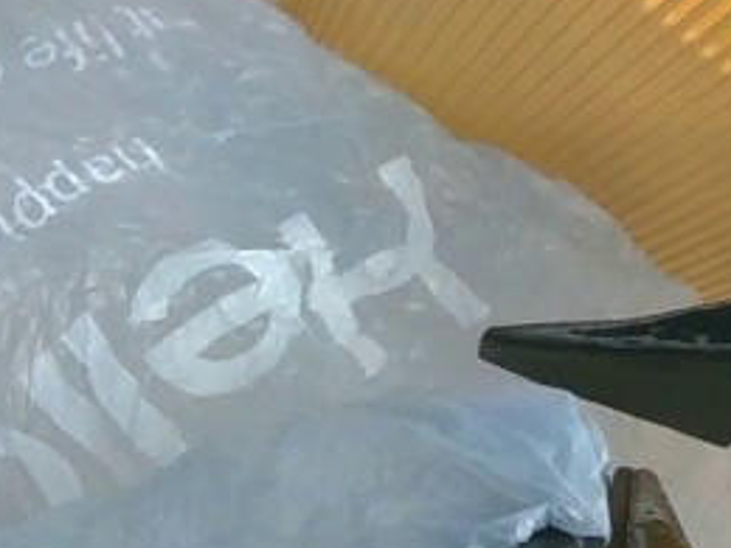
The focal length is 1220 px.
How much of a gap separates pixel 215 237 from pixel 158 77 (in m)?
0.042

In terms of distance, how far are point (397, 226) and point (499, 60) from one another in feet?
0.165

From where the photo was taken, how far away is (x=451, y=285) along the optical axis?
28.4cm

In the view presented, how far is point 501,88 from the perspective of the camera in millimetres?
311

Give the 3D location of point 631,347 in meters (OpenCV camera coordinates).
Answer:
(0.054, 0.015, 0.240)

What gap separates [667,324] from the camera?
238 millimetres

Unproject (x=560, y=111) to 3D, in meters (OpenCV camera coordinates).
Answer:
(0.050, -0.041, 0.303)

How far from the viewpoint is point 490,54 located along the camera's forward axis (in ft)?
0.993

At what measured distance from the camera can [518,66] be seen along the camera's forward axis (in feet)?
0.983

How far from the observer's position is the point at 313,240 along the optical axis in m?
0.288

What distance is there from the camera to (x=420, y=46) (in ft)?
1.059

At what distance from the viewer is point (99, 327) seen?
10.92 inches

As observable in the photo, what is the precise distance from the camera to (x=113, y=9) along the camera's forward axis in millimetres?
301

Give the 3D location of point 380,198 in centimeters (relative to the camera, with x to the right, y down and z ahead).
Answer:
(0.5, -1.8, 29.4)
